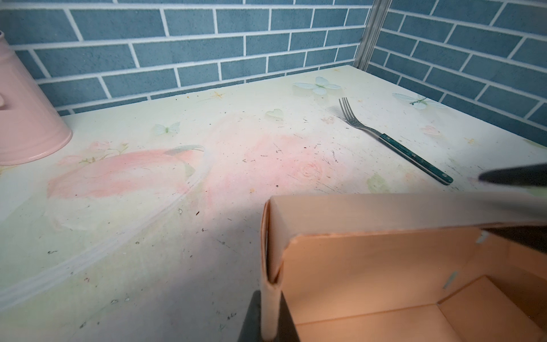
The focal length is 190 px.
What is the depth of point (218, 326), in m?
0.149
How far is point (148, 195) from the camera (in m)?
0.230
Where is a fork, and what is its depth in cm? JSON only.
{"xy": [393, 142], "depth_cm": 31.8}
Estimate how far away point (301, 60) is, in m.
0.538
